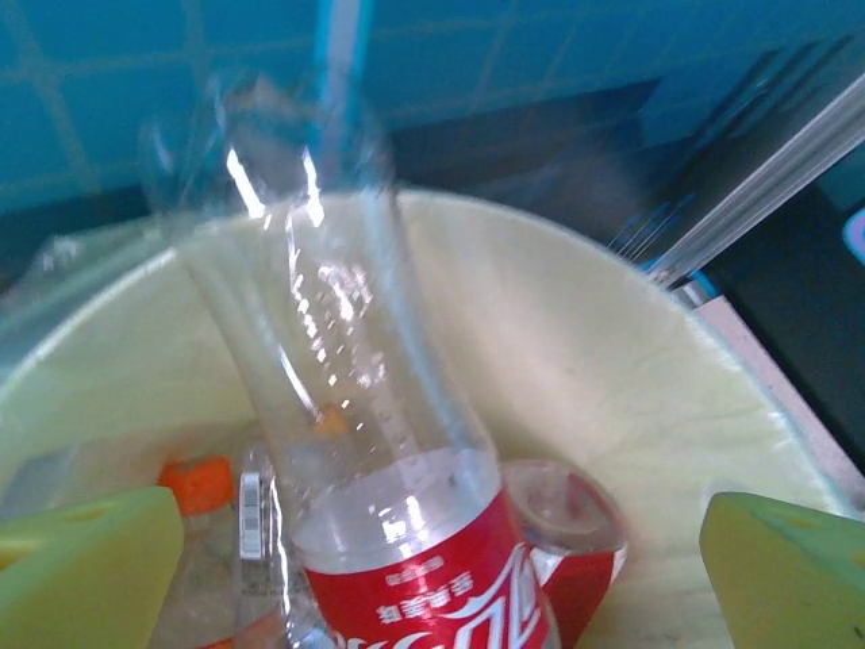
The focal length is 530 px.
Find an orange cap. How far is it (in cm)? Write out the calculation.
Location: (200, 482)
Opposite edges: (194, 465), (200, 513)
Apparent size = √((200 − 194)² + (513 − 465)²) = 48 px
Actual size ≈ 2.1 cm
Depth = focal length × actual size / apparent size = 530 × 2.1 / 48 = 23.2 cm
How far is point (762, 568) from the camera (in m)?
0.08
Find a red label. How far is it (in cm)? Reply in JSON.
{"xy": [419, 591], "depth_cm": 12.3}
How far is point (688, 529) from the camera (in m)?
0.23
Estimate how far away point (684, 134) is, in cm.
35.8
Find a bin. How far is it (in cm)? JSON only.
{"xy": [622, 352], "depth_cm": 21.9}
